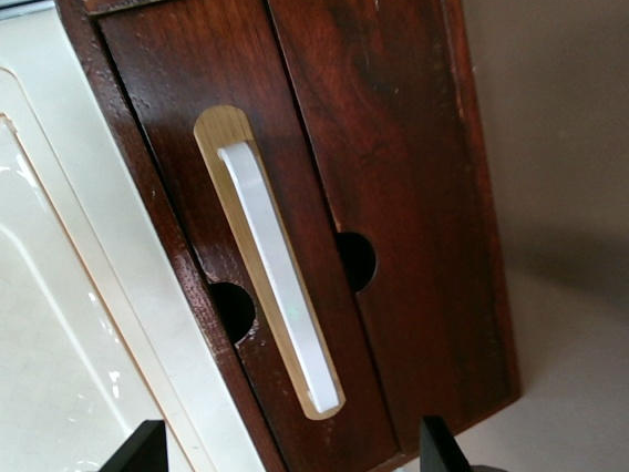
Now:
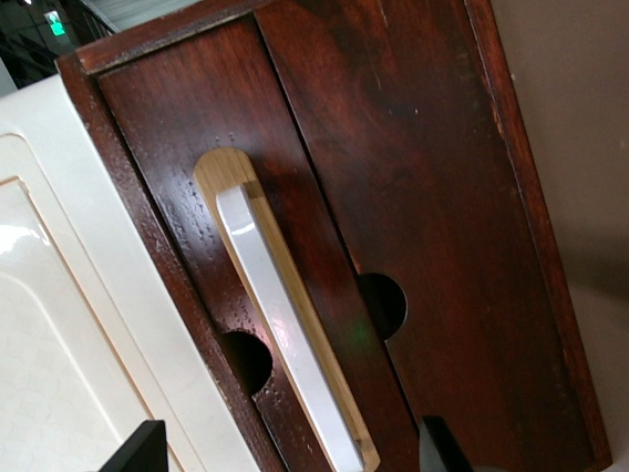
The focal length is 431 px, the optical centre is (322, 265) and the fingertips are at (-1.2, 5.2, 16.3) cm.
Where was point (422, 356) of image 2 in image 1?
[386, 306]
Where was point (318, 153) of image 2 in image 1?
[311, 119]
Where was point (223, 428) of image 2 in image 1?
[206, 374]
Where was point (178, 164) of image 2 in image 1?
[178, 117]
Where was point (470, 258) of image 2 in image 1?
[430, 223]
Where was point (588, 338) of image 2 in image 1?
[514, 293]
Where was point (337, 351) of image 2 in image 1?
[314, 301]
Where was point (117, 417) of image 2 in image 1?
[101, 365]
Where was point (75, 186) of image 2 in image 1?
[69, 130]
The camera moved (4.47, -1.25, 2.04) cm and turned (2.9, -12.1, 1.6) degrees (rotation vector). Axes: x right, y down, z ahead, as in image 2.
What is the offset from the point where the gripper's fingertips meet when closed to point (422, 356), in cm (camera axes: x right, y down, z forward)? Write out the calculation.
Match in image 1: (386, 306)
Lens distortion: small
With the camera's turn undone = (386, 306) rotated by (-2.9, 12.1, -1.6) degrees = (486, 328)
Disparity in x = 486 - 422 = 64 px
Pixels from centre = 486 - 322 = 164 px
Depth = (focal length × move right - pixels from centre × move ahead) / disparity = (431 × 4.47 - 164 × 2.04) / 64 = (1926.57 - 334.56) / 64 = 1592.01 / 64 = 24.9 cm
Right of the camera = (x - centre x) × depth / focal length = (422 - 322) × 24.9 / 431 = 5.8 cm
Down from the camera = (y - centre y) × depth / focal length = (356 - 265) × 24.9 / 431 = 5.3 cm
From the fingertips = (right, down, depth) - fingertips = (5.8, 5.3, 24.9) - (-1.2, 5.2, 16.3) = (7.0, 0.1, 8.6) cm
If I closed now, would that point be between the fingertips? no
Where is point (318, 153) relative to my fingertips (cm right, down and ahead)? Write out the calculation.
Match in image 1: (311, 119)
Lens distortion: small
With the camera's turn undone = (311, 119) rotated by (-2.9, 12.1, -1.6) degrees = (399, 140)
Disparity in x = 399 - 318 = 81 px
Pixels from centre = 399 - 322 = 77 px
Depth = (focal length × move right - pixels from centre × move ahead) / disparity = (431 × 4.47 - 77 × 2.04) / 81 = (1926.57 - 157.08) / 81 = 1769.49 / 81 = 21.8 cm
Right of the camera = (x - centre x) × depth / focal length = (318 - 322) × 21.8 / 431 = -0.2 cm
Down from the camera = (y - centre y) × depth / focal length = (153 - 265) × 21.8 / 431 = -5.7 cm
From the fingertips = (right, down, depth) - fingertips = (-0.2, -5.7, 21.8) - (-1.2, 5.2, 16.3) = (1.0, -10.9, 5.5) cm
If I closed now, would that point be between the fingertips? no
